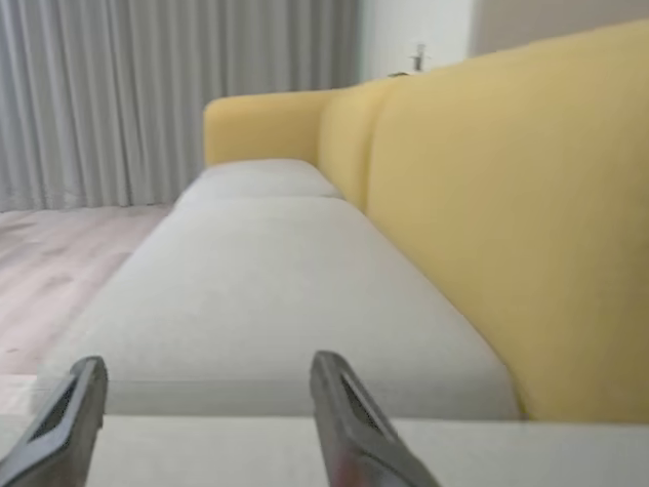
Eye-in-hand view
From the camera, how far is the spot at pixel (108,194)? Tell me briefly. Roughly 350.7 centimeters from the viewpoint.
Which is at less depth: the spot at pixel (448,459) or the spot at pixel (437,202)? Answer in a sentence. The nearer one is the spot at pixel (448,459).
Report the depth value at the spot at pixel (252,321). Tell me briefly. 60.9 centimeters.
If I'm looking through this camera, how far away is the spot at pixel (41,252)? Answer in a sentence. It's roughly 228.0 centimeters from the lens.
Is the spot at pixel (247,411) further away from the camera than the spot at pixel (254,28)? no
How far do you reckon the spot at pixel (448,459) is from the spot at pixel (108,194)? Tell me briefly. 358.8 centimeters or so.
